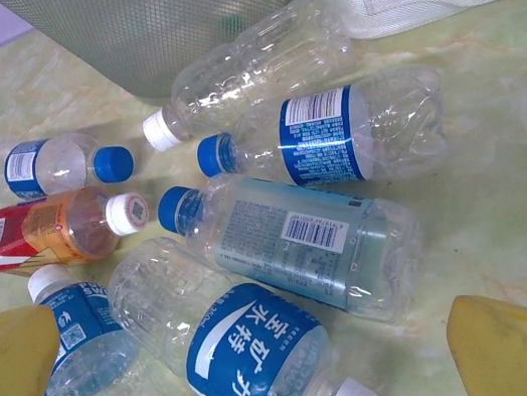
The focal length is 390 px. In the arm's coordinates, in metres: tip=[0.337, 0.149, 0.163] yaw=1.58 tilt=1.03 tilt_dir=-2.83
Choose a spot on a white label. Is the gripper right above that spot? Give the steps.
White label: pixel (318, 232)
Spot straight below the gripper: (378, 356)
Error right in the image ~ -0.008 m
Error up in the image ~ 0.052 m
Image right, in the arm's axes = (cos(yaw), sin(yaw)) = (cos(1.58), sin(1.58)) = (-0.009, 1.000)
Image up, in the arm's axes = (-sin(yaw), cos(yaw)) = (-1.000, -0.009)
Move = error right * image right + error up * image up = -0.008 * (-0.009, 1.000) + 0.052 * (-1.000, -0.009) = (-0.052, -0.008) m
Goal = tip + move = (0.337, 0.149) + (-0.052, -0.008) = (0.285, 0.141) m
Length of the move = sqrt((-0.052)**2 + (-0.008)**2) = 0.053 m
Lined up (within 0.02 m)? 0.053 >= 0.02, so no
